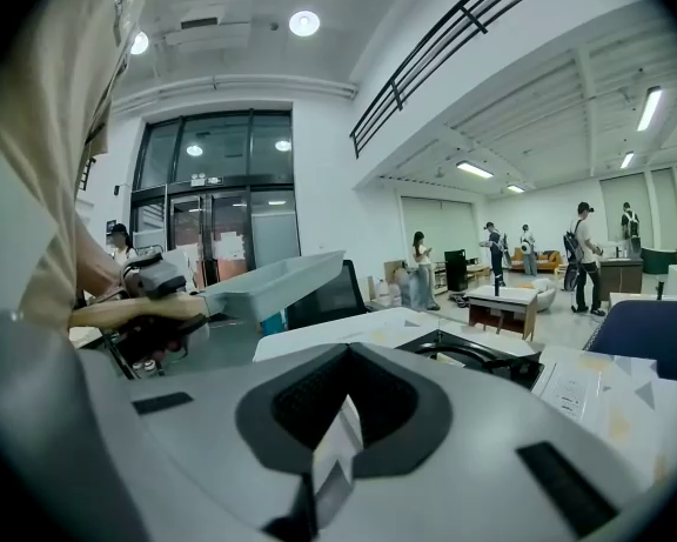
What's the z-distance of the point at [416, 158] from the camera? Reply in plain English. 266 cm.
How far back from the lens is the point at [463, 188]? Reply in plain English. The point at [463, 188] sits about 436 cm away.
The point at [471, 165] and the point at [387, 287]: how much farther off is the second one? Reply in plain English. Estimated 128 cm.
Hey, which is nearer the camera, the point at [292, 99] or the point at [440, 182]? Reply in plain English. The point at [292, 99] is nearer.
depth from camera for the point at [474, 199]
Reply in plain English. 467 cm from the camera.
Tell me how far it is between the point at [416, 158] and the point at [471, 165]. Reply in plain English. About 99 cm, straight-line.
